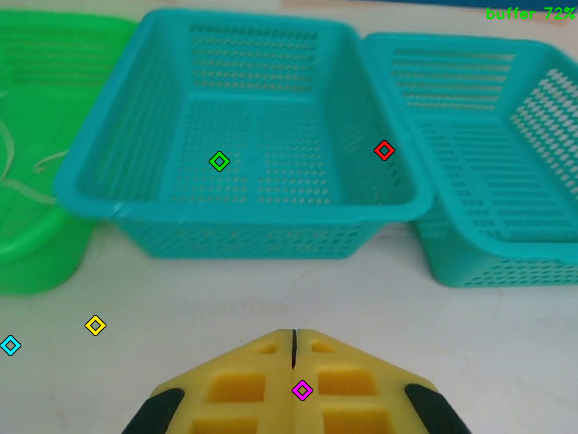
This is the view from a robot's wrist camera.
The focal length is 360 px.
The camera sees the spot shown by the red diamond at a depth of 317 mm.
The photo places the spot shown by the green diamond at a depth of 411 mm.
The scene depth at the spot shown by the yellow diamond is 279 mm.
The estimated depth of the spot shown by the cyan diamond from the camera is 264 mm.
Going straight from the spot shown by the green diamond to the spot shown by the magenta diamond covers 371 mm.
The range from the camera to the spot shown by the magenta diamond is 63 mm.
